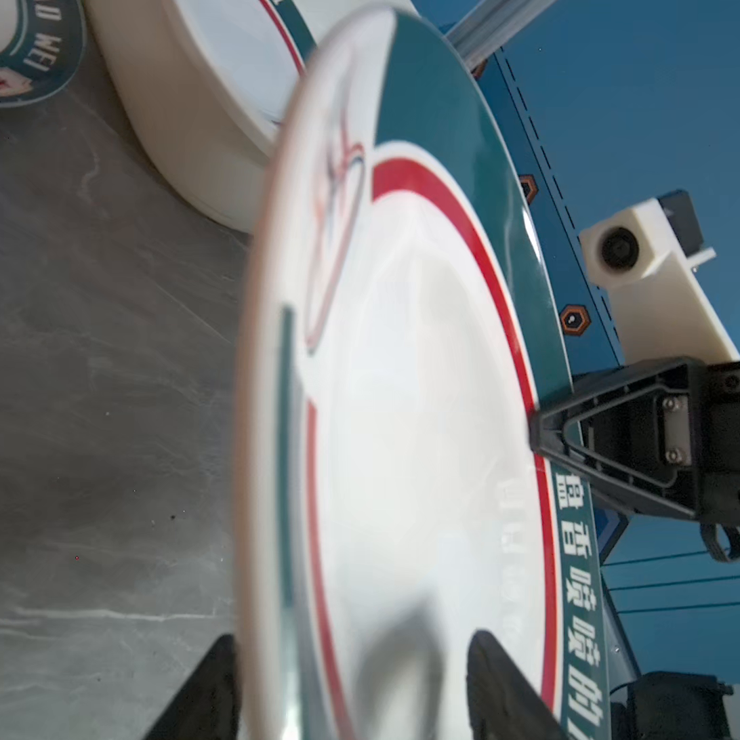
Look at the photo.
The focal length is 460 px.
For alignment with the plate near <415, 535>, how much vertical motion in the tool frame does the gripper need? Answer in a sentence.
In the eye-in-hand camera, the up/down gap between the gripper's aim and the plate near <415, 535> is 1.3 centimetres up.
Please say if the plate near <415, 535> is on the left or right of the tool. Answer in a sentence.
To grasp the plate near <415, 535>, the jaws have to slide right.
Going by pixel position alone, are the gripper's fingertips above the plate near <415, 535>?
No.
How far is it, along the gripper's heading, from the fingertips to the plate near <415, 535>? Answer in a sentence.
The remaining forward travel before the fingers are even with the plate near <415, 535> is 2.1 centimetres.
